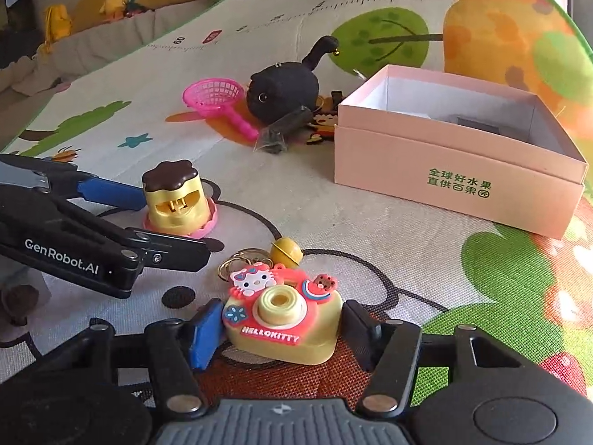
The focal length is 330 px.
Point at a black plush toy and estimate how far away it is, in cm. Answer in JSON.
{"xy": [280, 88], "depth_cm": 34.4}
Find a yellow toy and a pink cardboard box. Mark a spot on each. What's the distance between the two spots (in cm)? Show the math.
Yellow toy: at (179, 206), depth ≈ 19.9 cm
Pink cardboard box: at (478, 148), depth ≈ 19.8 cm
Offset in the image plane ≈ 20.4 cm
Depth offset = 19.9 - 19.8 = 0.1 cm
Distance = √(offset in the image plane² + depth offset²) = √(20.4² + 0.1²) = 20.4 cm
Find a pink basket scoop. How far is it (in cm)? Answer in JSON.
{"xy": [211, 97], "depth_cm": 43.5}
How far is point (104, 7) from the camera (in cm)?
123.8
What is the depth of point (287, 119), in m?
0.332
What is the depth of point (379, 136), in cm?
23.2
